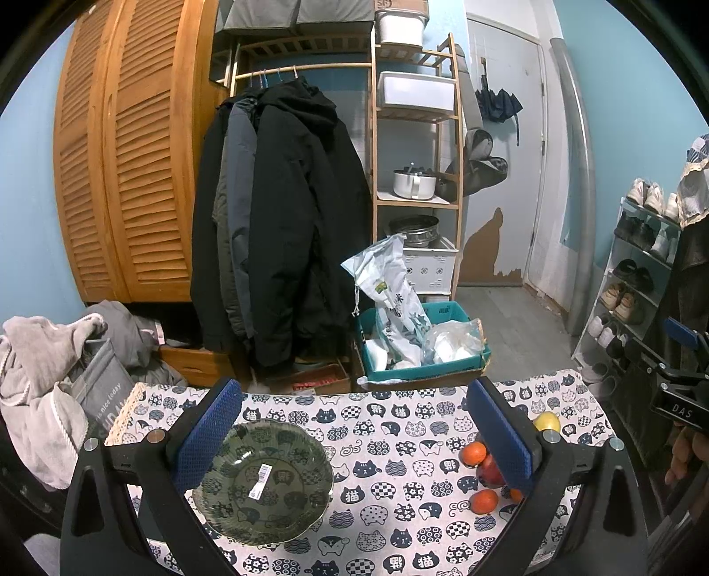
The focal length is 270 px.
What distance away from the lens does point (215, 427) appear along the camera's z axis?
0.09 m

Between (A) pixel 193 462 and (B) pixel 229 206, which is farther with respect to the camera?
(B) pixel 229 206

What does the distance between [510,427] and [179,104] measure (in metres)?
0.86

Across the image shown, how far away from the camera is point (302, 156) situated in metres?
0.59

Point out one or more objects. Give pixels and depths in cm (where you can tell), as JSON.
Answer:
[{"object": "scalloped green glass bowl", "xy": [263, 480]}, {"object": "cat-print worktop", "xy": [399, 447], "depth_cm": 43.8}]

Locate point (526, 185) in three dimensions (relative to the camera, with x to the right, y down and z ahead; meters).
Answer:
(1.203, -0.786, 1.481)

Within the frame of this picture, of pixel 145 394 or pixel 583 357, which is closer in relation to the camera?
pixel 145 394

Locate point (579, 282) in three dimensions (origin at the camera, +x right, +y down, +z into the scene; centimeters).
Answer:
(134.5, -9.6, 119.3)

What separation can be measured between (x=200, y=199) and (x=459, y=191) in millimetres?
782

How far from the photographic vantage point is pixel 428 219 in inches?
38.87

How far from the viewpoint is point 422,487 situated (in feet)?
1.21

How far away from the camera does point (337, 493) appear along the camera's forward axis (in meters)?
0.36

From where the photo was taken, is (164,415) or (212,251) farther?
(212,251)

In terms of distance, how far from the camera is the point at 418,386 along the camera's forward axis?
0.69 metres

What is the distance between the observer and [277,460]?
16.76 inches

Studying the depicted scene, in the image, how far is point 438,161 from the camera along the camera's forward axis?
3.220 ft

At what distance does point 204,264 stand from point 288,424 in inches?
18.18

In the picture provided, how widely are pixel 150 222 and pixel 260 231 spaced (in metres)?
0.41
